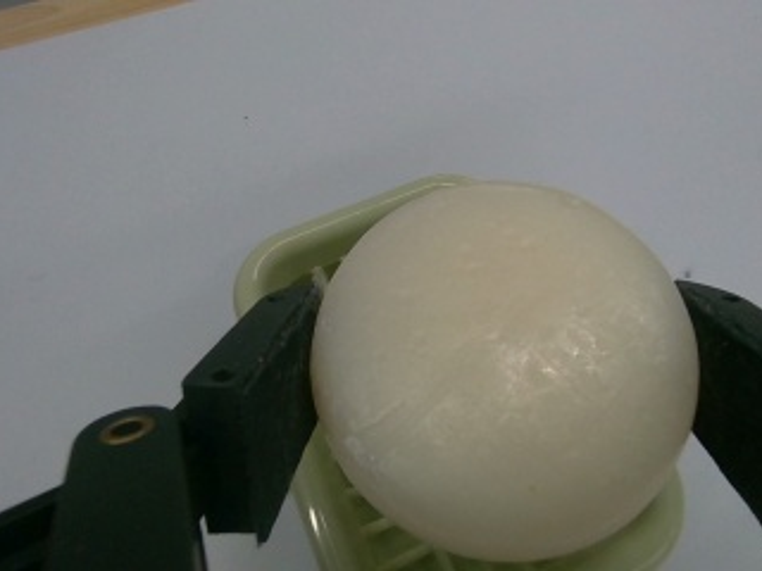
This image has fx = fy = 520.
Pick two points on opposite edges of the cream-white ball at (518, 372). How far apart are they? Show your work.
Real span ≈ 6.0 cm
Opposite edges: (313, 372), (696, 372)
Span in pixels = 696 - 313 = 383 px
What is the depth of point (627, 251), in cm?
8.5
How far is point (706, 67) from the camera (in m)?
0.234
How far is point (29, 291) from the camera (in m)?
0.182
